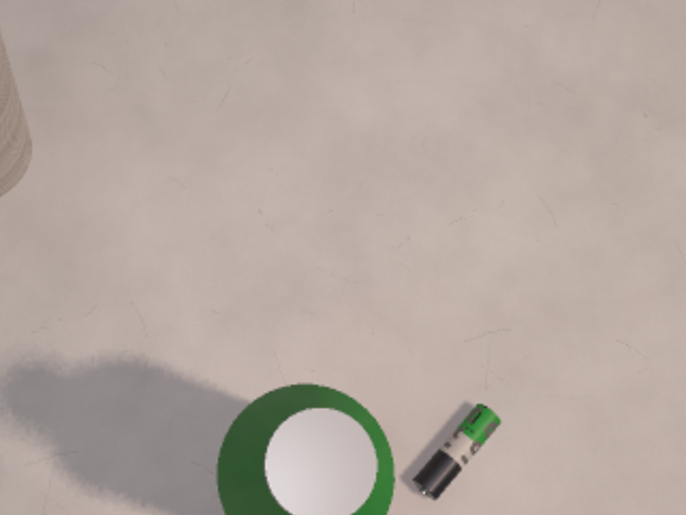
Input: what's the gap in depth from the battery @ x=456, y=451 to the spot at pixel x=548, y=45
Tell me briefly.
Output: Estimated 0.090 m.
Input: The bottle @ x=306, y=475 vs the spot at pixel x=127, y=174, which is nearer the lens? Answer in a sentence.
Output: I'd say the bottle @ x=306, y=475.
Input: What's the camera's distance to the spot at pixel x=208, y=340? Tell me briefly.
Output: 0.400 m, roughly.
Input: What distance separates the spot at pixel x=620, y=118 from the camera? Tell me briefly.
Output: Estimated at 0.465 m.
Input: Say the depth of the spot at pixel x=605, y=210. Tell me briefly.
Output: About 0.447 m from the camera.
Input: What distance is the spot at pixel x=492, y=212 from the camera at? Tell me briefly.
Output: 0.439 m, roughly.
Input: distance from camera to the spot at pixel x=328, y=56? Tell me briefly.
Output: 0.456 m or so.
